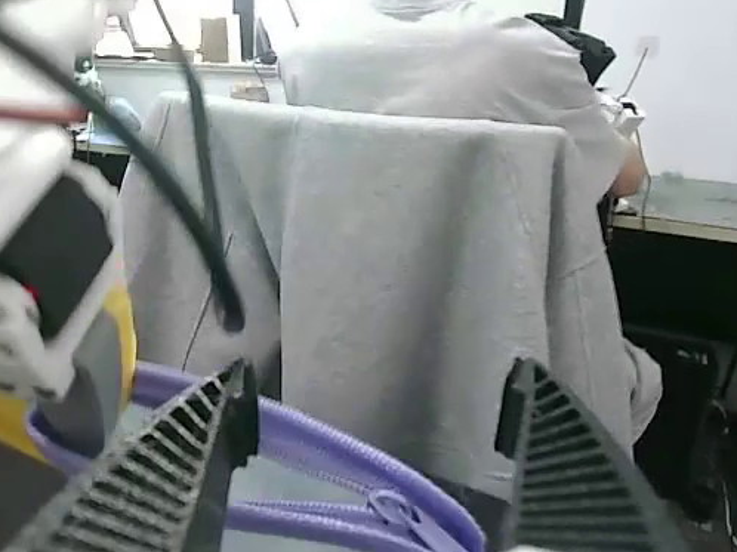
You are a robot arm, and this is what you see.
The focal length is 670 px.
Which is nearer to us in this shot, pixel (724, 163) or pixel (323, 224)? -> pixel (323, 224)
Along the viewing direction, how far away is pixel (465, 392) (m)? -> 0.607 m
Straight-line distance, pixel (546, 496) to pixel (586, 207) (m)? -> 0.530 m
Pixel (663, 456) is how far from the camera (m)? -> 1.336 m
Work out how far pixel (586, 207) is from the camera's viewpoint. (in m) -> 0.588 m
